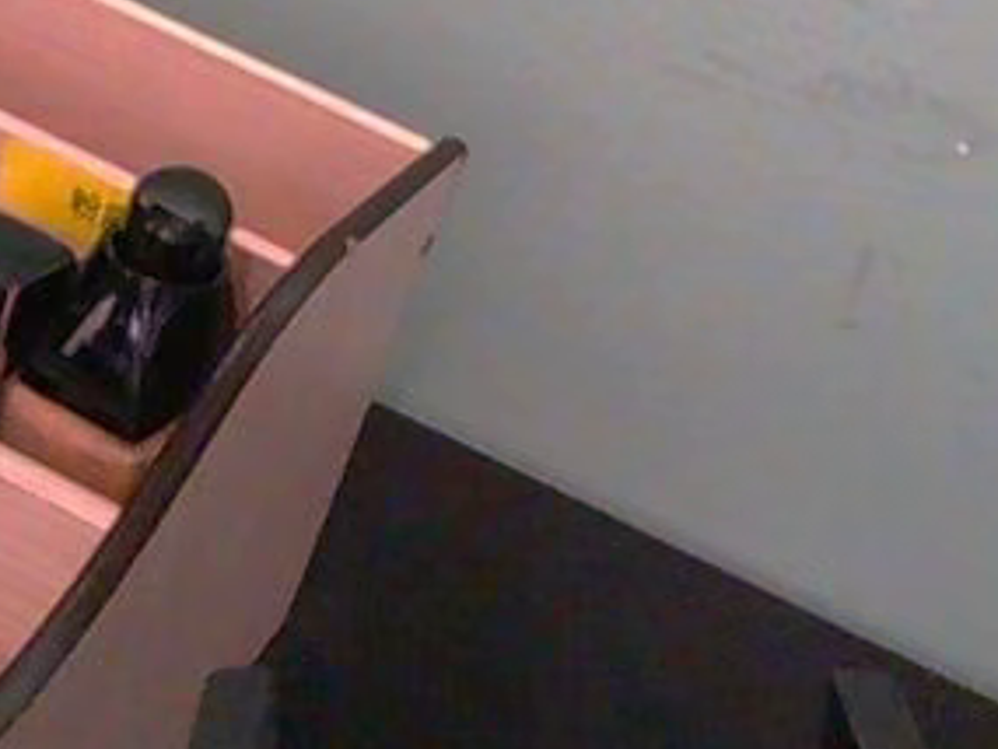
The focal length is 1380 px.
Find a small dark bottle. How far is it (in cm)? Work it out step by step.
Position in the image: (141, 327)
Edges: (83, 414), (226, 197)
Apparent span = √((226 - 83)² + (414 - 197)²) = 260 px
True span ≈ 4.1 cm
Distance from the camera = focal length · true span / apparent span = 1380 · 4.1 / 260 = 21.8 cm
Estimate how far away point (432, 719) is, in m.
0.34
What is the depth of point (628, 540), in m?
0.44
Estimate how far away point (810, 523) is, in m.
0.44
